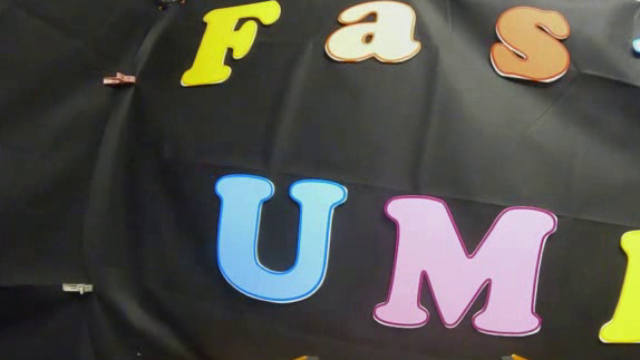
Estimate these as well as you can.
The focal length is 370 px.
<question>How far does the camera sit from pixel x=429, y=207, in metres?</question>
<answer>0.679 metres.</answer>
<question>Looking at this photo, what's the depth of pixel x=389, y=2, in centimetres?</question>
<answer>81.3 centimetres.</answer>
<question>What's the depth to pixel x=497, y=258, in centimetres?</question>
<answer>61.5 centimetres.</answer>
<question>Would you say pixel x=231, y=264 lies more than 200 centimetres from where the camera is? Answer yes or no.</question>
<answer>No.</answer>
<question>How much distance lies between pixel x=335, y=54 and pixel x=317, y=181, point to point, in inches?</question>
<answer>13.9 inches.</answer>
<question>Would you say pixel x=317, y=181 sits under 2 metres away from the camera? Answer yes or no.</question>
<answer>Yes.</answer>
